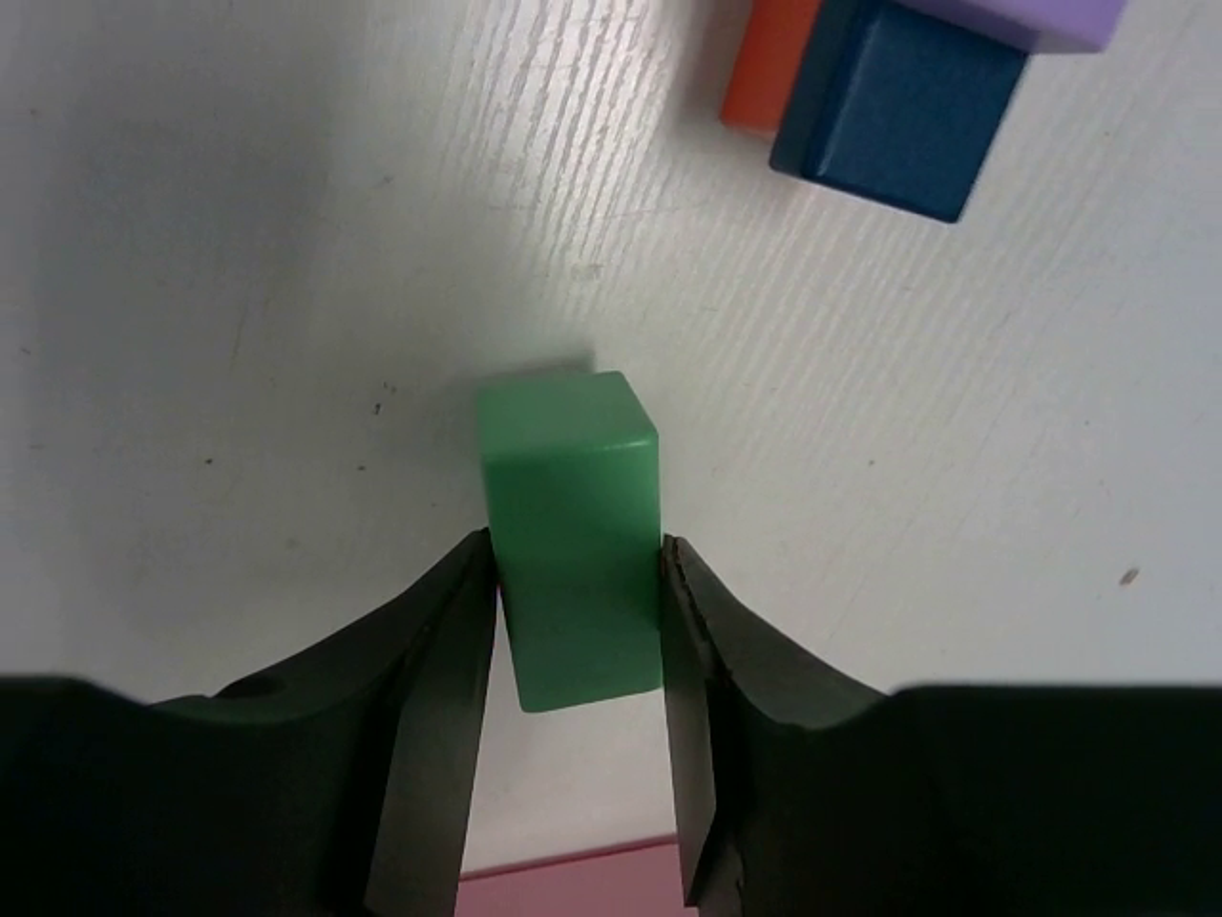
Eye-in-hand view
1. Is the green block @ (566, 440) nearer to the camera than the purple block @ (1045, 27), or the other way round?
purple block
2. Measure the width of the green block @ (566, 440) from the image. [cm] Just the number.
2.9
3. I'm curious how long the green block @ (566, 440) is. [cm] Just the number.
6.5
4. Using depth, how far is the green block @ (566, 440) from the purple block @ (1045, 27) in cm? Just the number.
8.5
